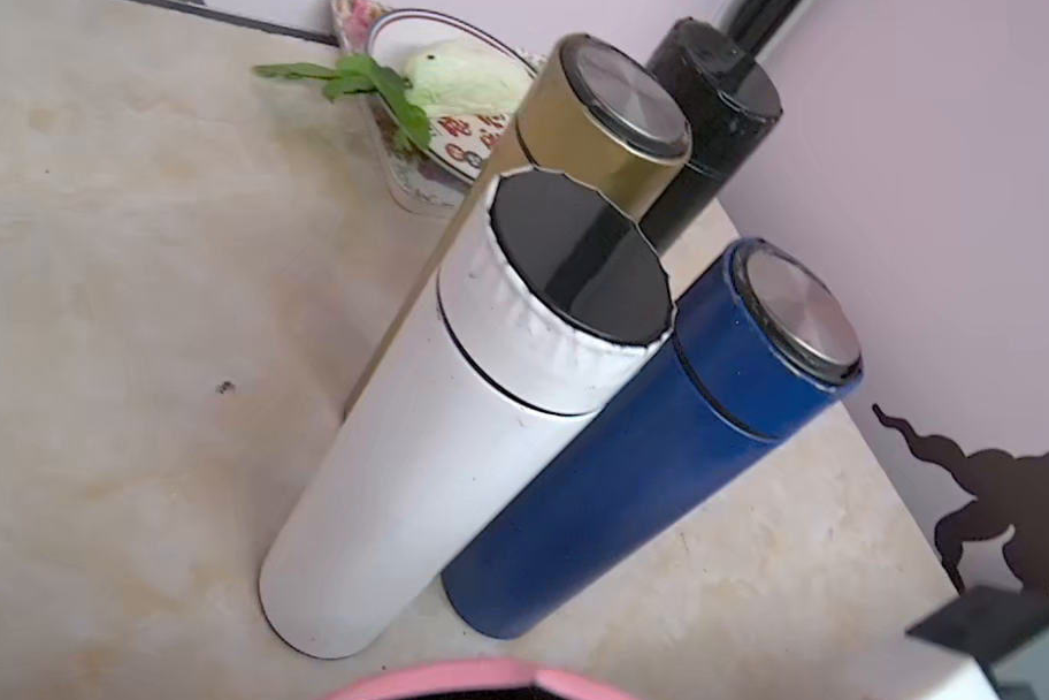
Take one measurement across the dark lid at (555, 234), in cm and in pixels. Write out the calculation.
True span ≈ 6.0 cm
Edge pixels: (495, 183), (666, 328)
Span in pixels = √((666 − 495)² + (328 − 183)²) = 224 px
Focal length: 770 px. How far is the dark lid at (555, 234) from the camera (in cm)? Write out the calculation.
Distance from the camera = focal length × true span ÷ span in pixels = 770 × 6.0 ÷ 224 = 20.6 cm
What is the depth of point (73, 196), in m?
0.42
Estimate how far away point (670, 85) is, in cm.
33.5
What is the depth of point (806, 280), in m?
0.28
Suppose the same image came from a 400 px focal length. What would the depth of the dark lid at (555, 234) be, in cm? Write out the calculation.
Distance from the camera = focal length × true span ÷ span in pixels = 400 × 6.0 ÷ 224 = 10.7 cm
